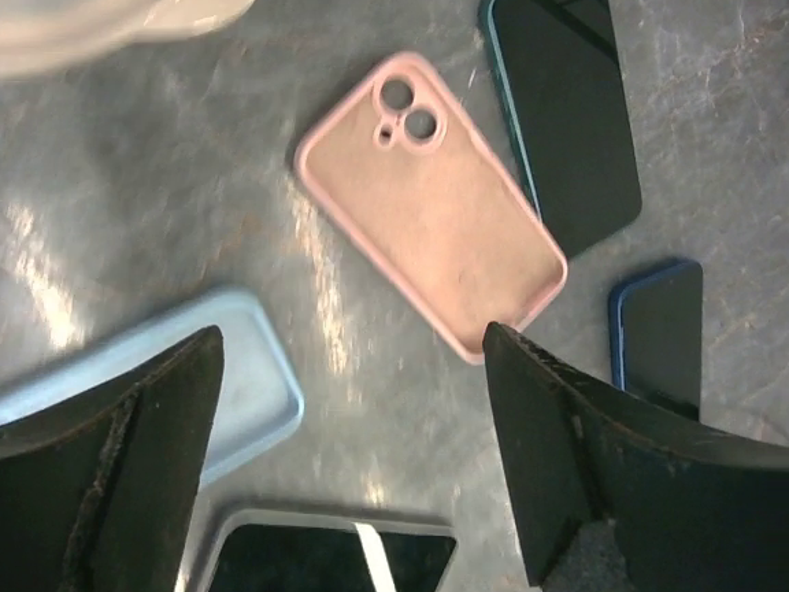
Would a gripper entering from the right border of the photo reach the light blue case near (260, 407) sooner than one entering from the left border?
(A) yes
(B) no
(B) no

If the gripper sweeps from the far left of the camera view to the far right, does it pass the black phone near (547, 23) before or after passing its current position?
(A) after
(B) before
(A) after

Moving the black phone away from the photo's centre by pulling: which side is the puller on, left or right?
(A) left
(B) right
(B) right

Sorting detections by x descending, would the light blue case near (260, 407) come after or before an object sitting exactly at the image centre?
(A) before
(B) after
(B) after

